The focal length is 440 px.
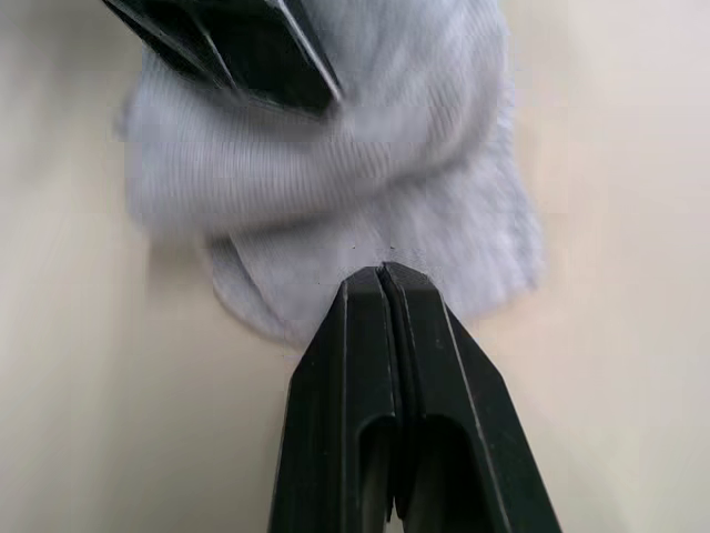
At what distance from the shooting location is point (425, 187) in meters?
0.10

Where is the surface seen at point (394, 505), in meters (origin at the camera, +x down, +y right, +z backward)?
(0.037, 0.006, -0.066)

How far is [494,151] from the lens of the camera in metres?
0.11

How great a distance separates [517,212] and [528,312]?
2.4 cm

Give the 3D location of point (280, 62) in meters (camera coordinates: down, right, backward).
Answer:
(-0.036, -0.014, -0.078)

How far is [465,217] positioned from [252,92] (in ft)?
0.18

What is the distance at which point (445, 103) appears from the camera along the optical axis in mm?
85

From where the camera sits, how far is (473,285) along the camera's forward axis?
0.323 feet

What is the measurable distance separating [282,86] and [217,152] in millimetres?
22

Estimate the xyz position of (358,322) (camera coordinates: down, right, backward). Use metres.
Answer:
(0.009, 0.001, -0.068)

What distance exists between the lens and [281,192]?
0.302 ft

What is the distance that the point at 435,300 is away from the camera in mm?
72

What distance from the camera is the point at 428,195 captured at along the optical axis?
0.10m

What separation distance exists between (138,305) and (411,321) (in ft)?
0.25

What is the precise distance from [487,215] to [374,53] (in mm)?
45

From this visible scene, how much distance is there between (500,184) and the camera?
107 mm

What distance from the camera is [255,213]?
0.10 metres

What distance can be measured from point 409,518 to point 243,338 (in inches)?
2.19
